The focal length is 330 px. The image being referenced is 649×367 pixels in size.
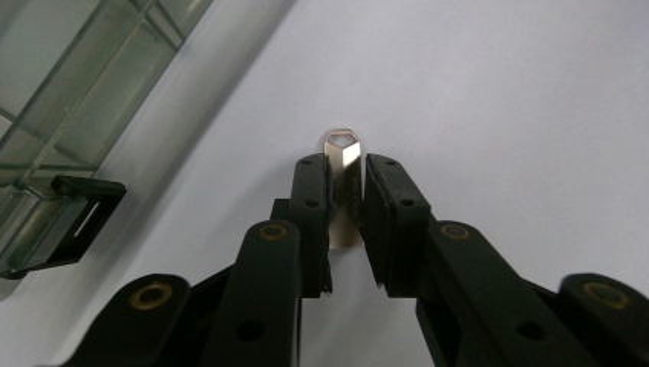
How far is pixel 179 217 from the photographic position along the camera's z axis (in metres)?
0.107

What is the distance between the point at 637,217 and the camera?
0.403 feet

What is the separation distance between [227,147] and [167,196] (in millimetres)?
25

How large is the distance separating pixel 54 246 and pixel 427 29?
5.07 inches

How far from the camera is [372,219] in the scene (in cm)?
8.7

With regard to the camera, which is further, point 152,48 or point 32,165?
point 152,48

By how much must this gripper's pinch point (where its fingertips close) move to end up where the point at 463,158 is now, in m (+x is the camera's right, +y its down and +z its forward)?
(0.038, -0.011, 0.004)

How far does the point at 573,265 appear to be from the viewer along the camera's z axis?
0.396ft

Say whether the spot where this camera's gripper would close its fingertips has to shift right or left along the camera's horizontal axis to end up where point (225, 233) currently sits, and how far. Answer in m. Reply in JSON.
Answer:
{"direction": "left", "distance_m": 0.042}

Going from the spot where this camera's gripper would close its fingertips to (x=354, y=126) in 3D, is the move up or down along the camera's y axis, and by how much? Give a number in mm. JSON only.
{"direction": "up", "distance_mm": 21}

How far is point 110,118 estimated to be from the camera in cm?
9.7

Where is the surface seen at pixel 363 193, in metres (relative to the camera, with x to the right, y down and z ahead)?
(0.011, 0.003, 0.099)

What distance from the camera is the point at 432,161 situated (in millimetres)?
115

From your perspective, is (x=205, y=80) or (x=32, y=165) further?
(x=205, y=80)

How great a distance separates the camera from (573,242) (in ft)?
0.396

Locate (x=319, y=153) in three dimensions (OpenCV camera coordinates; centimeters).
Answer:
(-0.2, -1.0, 10.6)

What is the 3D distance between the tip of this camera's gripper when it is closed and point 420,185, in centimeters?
2.3

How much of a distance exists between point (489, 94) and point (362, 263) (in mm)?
74

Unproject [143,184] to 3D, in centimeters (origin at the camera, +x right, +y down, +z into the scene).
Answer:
(-5.8, 0.0, 10.6)

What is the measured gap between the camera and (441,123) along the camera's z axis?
0.115 metres

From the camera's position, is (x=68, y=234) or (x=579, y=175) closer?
(x=68, y=234)

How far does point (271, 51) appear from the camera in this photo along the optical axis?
109 millimetres

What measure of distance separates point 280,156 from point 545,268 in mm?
103

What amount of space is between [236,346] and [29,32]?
4.72 inches

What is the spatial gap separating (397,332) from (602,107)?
0.363 ft
